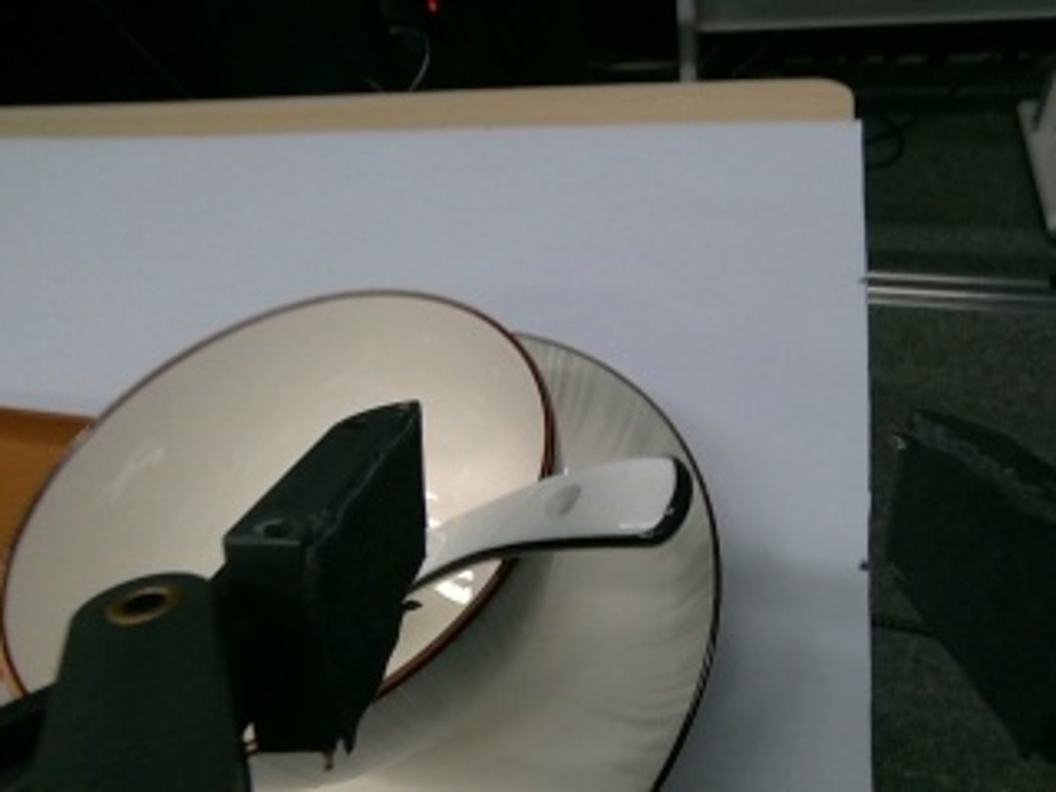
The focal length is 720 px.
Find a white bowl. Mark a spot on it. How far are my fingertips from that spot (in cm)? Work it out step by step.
Where the fingertips would meet: at (643, 437), depth ≈ 11.2 cm
White bowl: at (206, 433), depth ≈ 18.4 cm
Ahead = object depth − fingertip depth = 18.4 − 11.2 = 7.2 cm
Right of the fingertips ≈ -10.7 cm
Down from the fingertips ≈ 0.3 cm
Distance = √(ahead² + right² + down²) = √(7.2² + (-10.7)² + 0.3²) = 12.9 cm
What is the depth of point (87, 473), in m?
0.163
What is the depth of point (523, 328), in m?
0.287
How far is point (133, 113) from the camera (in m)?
0.551
